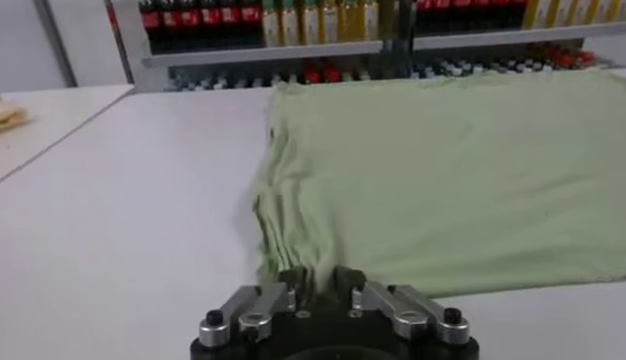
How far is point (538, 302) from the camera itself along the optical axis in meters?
0.22

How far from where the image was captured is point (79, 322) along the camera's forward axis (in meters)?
0.20

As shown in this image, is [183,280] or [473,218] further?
[473,218]

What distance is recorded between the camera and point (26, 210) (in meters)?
0.30

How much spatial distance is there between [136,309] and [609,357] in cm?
25.7

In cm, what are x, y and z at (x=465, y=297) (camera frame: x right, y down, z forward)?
(10.2, 7.8, 24.0)

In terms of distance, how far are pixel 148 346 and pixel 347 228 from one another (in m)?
0.15

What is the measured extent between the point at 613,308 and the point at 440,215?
0.371ft

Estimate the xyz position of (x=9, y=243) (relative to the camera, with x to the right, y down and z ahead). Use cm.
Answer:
(-23.2, 4.8, 26.3)

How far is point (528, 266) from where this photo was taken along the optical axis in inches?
9.92

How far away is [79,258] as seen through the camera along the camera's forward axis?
246mm

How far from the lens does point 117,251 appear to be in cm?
25.3

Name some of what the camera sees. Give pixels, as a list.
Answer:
- shirt (311, 236)

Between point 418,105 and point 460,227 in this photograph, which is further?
point 418,105

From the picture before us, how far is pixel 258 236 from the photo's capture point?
0.887 feet

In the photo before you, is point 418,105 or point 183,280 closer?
point 183,280

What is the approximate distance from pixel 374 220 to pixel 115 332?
18.8 cm

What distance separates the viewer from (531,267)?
0.25 meters
